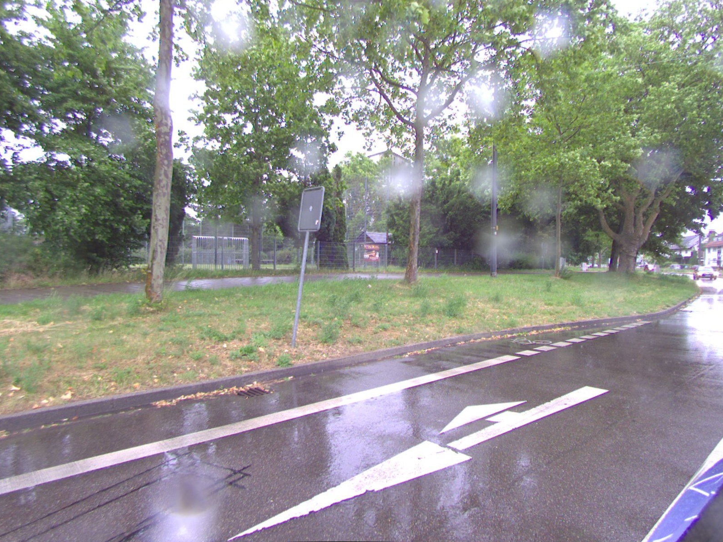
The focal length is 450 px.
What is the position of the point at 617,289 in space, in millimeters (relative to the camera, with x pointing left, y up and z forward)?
(-11793, -809, 21209)

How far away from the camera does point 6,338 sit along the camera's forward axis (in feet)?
19.2

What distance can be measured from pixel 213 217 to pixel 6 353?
1611cm

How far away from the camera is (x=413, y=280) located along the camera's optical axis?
48.2 feet

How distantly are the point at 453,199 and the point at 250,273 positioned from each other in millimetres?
15724

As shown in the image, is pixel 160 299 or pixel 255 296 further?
pixel 255 296

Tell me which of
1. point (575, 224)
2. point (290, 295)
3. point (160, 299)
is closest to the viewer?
point (160, 299)

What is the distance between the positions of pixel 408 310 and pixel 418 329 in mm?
1390

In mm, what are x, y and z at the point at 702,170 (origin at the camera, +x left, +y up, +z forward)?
(-22897, 6467, 31025)

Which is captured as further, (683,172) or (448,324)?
(683,172)

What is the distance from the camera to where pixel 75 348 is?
5.52m

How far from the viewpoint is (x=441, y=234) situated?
29.3 metres

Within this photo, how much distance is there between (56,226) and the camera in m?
12.8

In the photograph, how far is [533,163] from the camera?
842 inches

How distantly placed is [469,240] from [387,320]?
23.1 metres

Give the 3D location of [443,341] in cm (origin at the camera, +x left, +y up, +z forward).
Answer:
(-159, -130, 875)

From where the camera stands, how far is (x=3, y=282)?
11.7 metres

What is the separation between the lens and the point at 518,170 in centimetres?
2302

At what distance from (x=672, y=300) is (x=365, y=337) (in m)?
15.1

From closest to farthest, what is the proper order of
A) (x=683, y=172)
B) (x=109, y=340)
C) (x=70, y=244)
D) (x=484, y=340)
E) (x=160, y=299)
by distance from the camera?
(x=109, y=340) → (x=160, y=299) → (x=484, y=340) → (x=70, y=244) → (x=683, y=172)

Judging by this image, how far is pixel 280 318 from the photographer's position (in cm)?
783

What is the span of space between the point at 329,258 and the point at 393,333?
50.5ft

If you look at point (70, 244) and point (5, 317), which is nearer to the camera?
point (5, 317)
